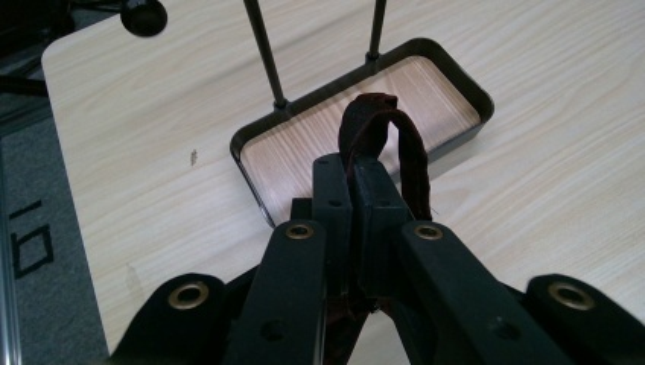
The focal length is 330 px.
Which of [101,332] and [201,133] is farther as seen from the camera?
[101,332]

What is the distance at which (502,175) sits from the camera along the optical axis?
26.9 centimetres

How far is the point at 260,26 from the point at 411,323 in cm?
18.1

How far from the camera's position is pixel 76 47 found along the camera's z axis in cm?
35.9

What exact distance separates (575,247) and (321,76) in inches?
9.99

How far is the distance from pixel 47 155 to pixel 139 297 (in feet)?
3.578

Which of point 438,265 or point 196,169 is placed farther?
point 196,169

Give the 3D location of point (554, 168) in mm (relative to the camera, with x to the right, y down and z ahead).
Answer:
(190, -12, 268)

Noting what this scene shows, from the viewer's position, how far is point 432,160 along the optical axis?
26.9cm

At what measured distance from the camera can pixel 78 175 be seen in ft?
0.984

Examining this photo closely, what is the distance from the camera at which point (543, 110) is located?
0.288 m

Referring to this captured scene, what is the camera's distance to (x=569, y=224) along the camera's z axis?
0.252 meters

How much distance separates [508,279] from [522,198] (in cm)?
6.6

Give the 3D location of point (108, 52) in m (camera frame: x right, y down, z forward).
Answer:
(-0.231, -0.141, 0.353)

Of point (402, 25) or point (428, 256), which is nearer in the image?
point (428, 256)

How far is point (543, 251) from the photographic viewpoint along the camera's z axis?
0.806 ft

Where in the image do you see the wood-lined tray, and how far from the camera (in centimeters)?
(457, 69), 27.8 centimeters

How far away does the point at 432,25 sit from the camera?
1.090 ft
